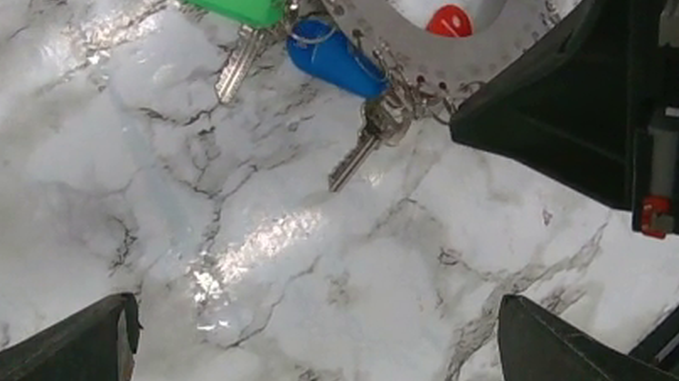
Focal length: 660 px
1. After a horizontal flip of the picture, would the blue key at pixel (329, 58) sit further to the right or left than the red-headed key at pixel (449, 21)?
right
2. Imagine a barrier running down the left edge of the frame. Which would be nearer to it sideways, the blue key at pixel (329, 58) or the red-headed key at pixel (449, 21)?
the blue key
